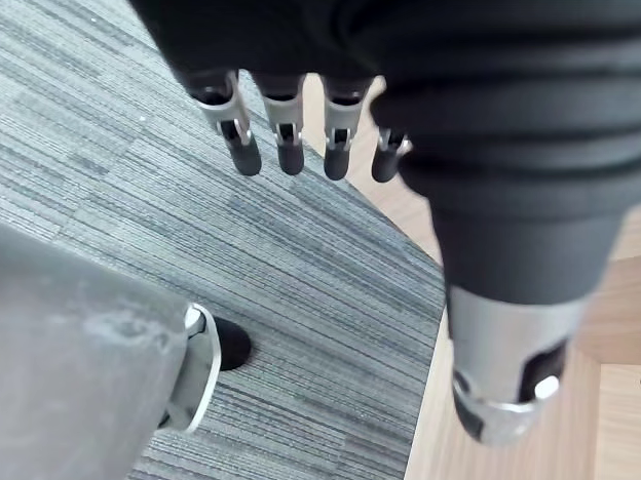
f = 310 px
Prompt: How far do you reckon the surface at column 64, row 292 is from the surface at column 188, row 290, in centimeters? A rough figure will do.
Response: 37 centimeters.

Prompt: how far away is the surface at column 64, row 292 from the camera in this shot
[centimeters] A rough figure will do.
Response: 8 centimeters.

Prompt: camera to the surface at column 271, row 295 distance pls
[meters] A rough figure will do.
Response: 0.47 meters.

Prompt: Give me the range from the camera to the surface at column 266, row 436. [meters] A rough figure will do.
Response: 0.42 meters.

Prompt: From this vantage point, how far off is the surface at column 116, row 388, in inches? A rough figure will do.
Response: 3 inches.

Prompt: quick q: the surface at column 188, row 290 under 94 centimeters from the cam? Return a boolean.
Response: True

